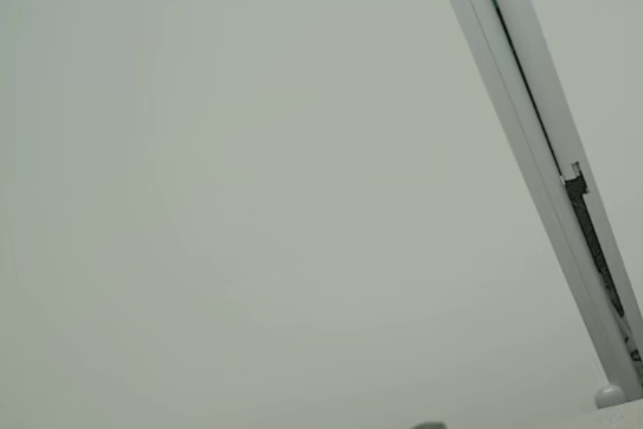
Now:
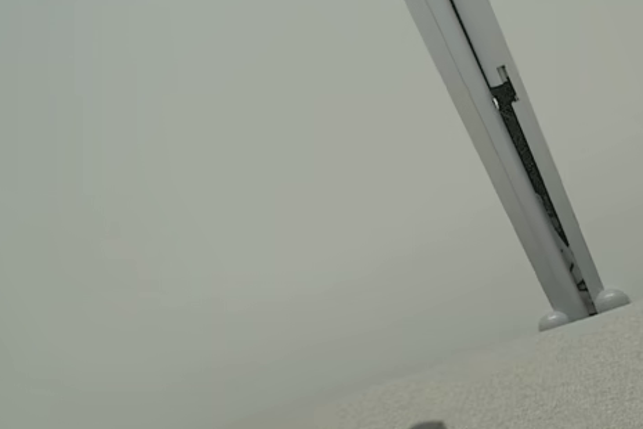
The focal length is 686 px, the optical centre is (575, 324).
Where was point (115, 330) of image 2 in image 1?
[201, 379]
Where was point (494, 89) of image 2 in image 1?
[567, 181]
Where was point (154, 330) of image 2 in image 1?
[236, 381]
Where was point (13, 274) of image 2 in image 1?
[115, 324]
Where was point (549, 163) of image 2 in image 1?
[612, 246]
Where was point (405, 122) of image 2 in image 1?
[482, 204]
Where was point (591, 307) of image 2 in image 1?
out of view
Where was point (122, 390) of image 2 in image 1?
out of view
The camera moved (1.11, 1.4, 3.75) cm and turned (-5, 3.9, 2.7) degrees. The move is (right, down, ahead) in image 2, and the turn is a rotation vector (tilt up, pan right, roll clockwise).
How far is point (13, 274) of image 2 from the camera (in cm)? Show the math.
Same point in image 1: (115, 324)
Lens distortion: too large to triangulate
Depth by eye: about 76.3 cm
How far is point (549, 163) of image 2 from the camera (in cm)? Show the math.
Same point in image 1: (612, 246)
Lens distortion: small
Corrected for the turn = (612, 246) rotated by (5, -3.9, -2.7) degrees = (560, 184)
Disparity in y = 184 - 163 = 21 px
Pixels from centre = 184 - 324 = -140 px
Depth = (focal length * move down - pixels from centre * move ahead) / disparity = (686 * 1.4 - (-140) * 3.75) / 21 = (960.4 - (-525)) / 21 = 1485.4 / 21 = 70.7 cm
